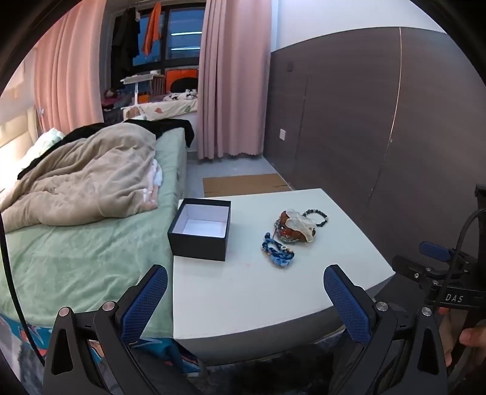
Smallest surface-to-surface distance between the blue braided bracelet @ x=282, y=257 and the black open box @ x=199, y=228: 7.2 centimeters
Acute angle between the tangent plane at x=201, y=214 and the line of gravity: 2°
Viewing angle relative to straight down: 58°
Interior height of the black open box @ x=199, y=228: 5.8 centimeters
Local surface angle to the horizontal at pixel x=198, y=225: 3°
